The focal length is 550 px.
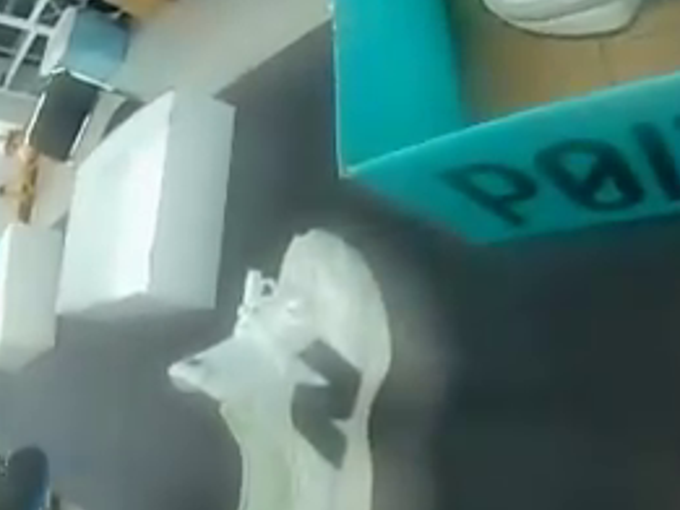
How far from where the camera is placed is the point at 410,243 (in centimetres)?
48.9

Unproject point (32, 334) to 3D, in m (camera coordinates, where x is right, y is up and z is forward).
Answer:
(-0.726, -0.171, 1.150)

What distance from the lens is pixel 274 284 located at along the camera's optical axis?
0.499 metres

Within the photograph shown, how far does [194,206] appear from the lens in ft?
2.234

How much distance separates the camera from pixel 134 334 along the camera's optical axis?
2.771 ft

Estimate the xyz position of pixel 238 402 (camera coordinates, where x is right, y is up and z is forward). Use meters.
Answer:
(-0.078, -0.113, 0.408)

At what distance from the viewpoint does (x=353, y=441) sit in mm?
450

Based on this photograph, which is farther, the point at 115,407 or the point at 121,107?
the point at 121,107

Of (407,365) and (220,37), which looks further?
(220,37)

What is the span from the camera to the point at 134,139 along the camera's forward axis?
0.764 meters

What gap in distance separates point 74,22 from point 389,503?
12.649 ft

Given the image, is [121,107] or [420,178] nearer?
[420,178]

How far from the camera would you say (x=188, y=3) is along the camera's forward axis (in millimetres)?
2933

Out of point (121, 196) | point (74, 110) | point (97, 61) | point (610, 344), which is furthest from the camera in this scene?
point (97, 61)

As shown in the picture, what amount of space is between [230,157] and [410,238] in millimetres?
340

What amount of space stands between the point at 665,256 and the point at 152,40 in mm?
3488

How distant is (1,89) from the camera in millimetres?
4205

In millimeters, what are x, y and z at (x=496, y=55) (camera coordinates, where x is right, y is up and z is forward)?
(140, 177, 449)

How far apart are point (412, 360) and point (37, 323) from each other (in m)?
1.053

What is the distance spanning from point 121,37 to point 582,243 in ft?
12.685

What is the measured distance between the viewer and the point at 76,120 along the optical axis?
5.575 feet

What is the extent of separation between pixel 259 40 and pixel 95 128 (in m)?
0.865

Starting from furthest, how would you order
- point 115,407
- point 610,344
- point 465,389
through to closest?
point 115,407, point 465,389, point 610,344
